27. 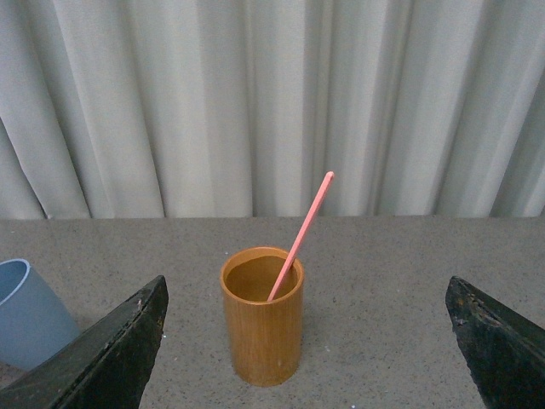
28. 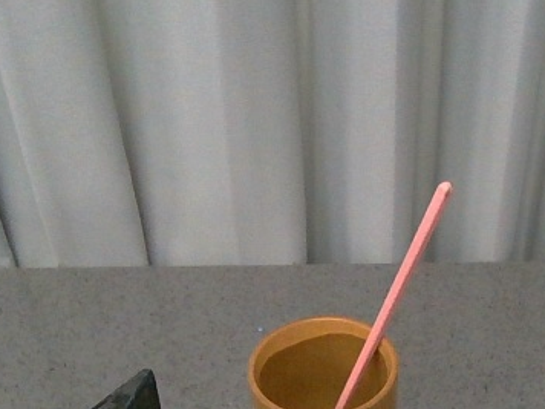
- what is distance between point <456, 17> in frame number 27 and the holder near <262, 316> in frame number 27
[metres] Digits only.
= 0.517
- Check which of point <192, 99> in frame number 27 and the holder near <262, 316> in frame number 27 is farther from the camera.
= point <192, 99> in frame number 27
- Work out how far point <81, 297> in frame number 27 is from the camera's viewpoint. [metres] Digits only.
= 0.474
